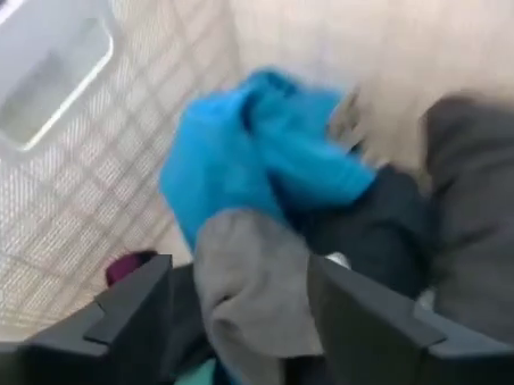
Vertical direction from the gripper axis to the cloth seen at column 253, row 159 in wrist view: Up
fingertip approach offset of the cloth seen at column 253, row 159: 9 cm
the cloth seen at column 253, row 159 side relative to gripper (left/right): Right
